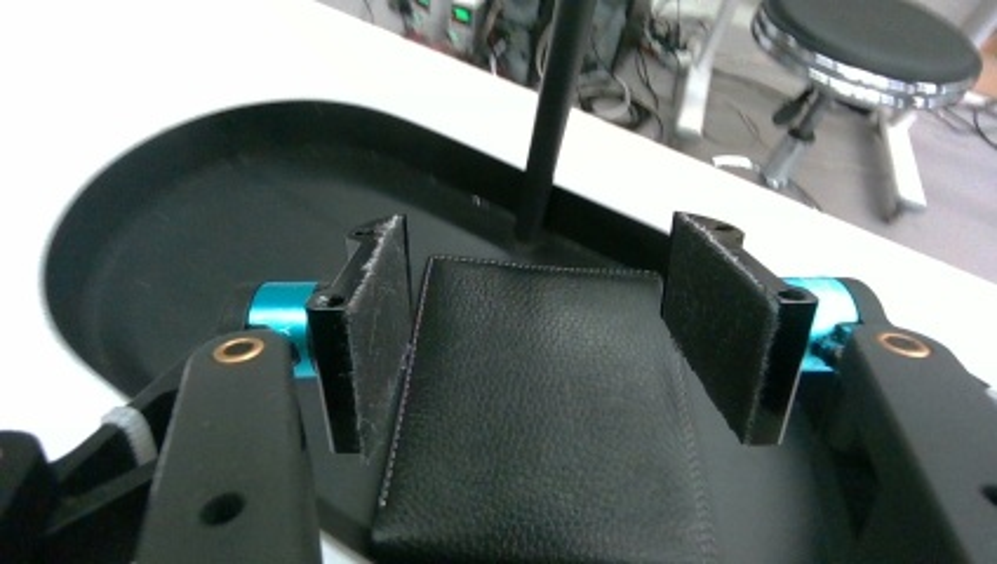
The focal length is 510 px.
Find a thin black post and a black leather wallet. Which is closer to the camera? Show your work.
Thin black post: at (537, 182), depth ≈ 20.0 cm
Black leather wallet: at (544, 473), depth ≈ 15.8 cm
Compare the depths: 15.8 < 20.0
Answer: black leather wallet
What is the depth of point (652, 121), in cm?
148.3
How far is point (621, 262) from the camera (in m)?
0.223
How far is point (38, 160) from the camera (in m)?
0.231
